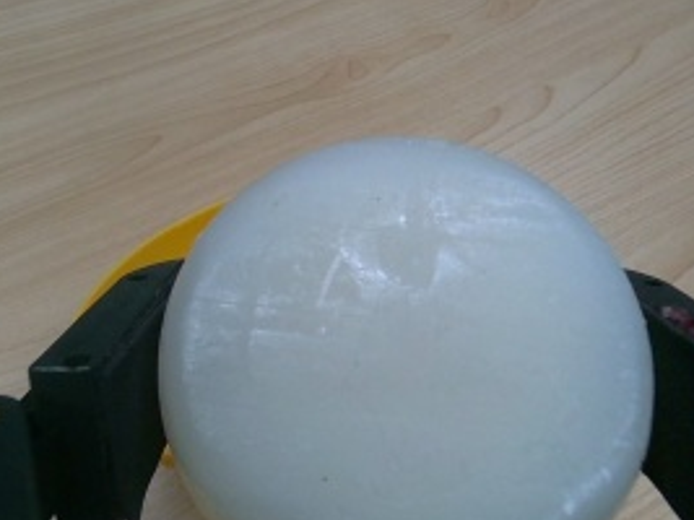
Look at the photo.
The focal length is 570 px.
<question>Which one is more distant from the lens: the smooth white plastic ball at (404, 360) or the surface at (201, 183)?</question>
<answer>The surface at (201, 183).</answer>
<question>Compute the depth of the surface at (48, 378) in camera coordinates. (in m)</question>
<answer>0.063m.</answer>
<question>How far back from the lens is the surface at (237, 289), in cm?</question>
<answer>7.1cm.</answer>
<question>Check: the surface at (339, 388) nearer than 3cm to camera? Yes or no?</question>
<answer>No.</answer>
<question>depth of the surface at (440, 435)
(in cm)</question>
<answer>6.4cm.</answer>
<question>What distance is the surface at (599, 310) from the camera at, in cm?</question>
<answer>7.1cm.</answer>
